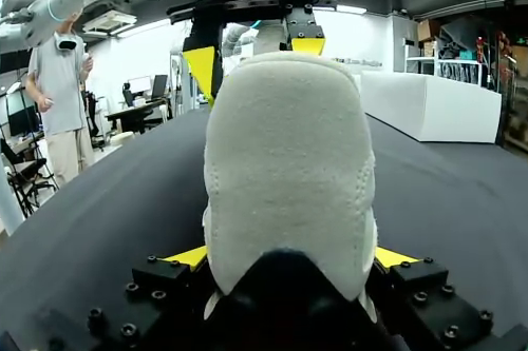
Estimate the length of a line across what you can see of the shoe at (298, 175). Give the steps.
Physical size ≈ 6.0 cm
Edges: (203, 174), (373, 177)
Size in pixels = √((373 - 203)² + (177 - 174)²) = 170 px
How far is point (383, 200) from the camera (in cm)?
21.5
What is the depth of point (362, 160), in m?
0.071
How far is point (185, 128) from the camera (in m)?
0.547
